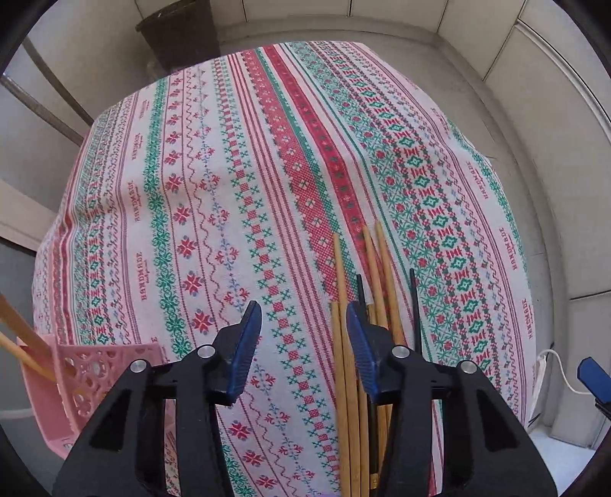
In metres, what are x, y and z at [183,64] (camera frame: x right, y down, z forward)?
(-0.381, -0.580, 0.491)

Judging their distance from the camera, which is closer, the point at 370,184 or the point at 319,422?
the point at 319,422

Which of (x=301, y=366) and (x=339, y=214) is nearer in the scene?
(x=301, y=366)

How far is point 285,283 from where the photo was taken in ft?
0.507

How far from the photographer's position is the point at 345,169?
0.164 m

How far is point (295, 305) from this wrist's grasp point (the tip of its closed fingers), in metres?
0.021

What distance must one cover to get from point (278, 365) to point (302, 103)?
0.214 m

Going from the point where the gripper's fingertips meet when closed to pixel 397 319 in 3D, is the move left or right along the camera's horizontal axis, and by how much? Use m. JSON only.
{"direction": "right", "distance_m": 0.061}

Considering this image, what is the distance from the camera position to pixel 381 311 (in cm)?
14.5

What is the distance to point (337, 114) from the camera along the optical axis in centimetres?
18.1

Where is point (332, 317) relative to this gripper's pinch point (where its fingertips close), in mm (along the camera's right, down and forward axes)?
(17, 8, 16)

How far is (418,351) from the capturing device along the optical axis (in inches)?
5.45

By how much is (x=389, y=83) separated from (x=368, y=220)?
172 millimetres

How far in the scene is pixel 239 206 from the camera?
0.543ft

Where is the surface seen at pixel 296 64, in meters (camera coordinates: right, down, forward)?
(-0.010, -0.209, 0.206)

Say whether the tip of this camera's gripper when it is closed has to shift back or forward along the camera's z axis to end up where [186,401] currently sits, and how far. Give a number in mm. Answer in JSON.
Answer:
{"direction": "back", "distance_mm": 80}

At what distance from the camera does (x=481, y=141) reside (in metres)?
0.497

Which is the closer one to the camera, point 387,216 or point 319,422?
point 319,422

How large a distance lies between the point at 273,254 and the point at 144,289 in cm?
11.1

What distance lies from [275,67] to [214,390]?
0.288 meters

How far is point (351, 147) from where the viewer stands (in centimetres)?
16.7

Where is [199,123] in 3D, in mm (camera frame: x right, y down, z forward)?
(-101, -119, 184)

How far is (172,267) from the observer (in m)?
0.159

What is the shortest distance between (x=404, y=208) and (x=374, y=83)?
15.1 cm

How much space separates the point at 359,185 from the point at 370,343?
118mm
